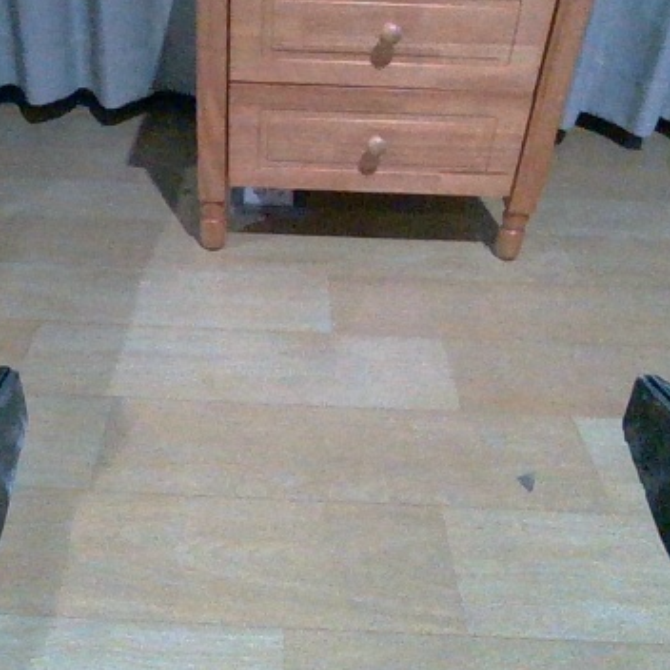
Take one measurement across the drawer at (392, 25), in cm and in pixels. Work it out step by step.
Actual span ≈ 36.3 cm
Endpoints: (231, 20), (548, 31)
Span in pixels = √((548 − 231)² + (31 − 20)²) = 317 px
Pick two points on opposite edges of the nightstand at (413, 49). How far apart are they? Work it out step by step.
Actual span ≈ 43.8 cm
Endpoints: (198, 41), (576, 56)
Span in pixels = √((576 − 198)² + (56 − 41)²) = 378 px
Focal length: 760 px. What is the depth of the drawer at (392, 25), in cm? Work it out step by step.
Distance from the camera = focal length × actual span / span in pixels = 760 × 36.3 / 317 = 87.0 cm
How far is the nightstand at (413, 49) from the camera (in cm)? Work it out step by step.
Distance from the camera = focal length × actual span / span in pixels = 760 × 43.8 / 378 = 88.1 cm
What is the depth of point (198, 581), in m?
0.621
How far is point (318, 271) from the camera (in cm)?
102.7
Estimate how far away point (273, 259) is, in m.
1.047
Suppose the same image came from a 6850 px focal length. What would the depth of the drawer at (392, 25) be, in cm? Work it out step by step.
Distance from the camera = focal length × actual span / span in pixels = 6850 × 36.3 / 317 = 784.4 cm
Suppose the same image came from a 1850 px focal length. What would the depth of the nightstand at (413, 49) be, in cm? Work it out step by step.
Distance from the camera = focal length × actual span / span in pixels = 1850 × 43.8 / 378 = 214.4 cm
